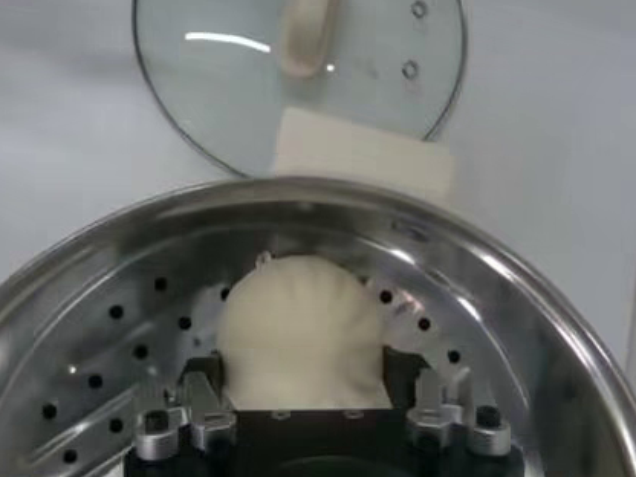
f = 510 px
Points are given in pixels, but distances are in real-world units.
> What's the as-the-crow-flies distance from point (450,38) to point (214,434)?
40.4 cm
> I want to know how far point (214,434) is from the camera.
14.5 cm
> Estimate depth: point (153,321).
25.2 cm
